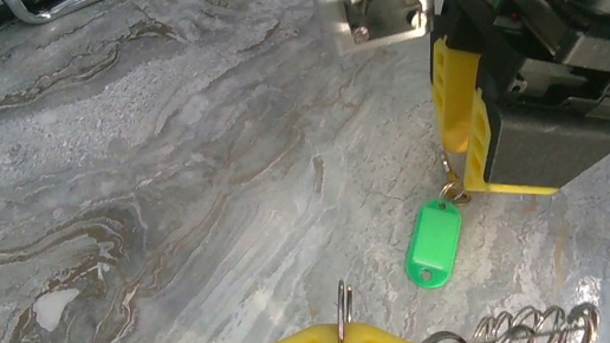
Does the green key at (436,234) come in narrower than 1.1 centimeters? (yes/no)
=> No
Does the green key at (436,234) have to move left or right to be centred horizontally in the picture?
=> Left
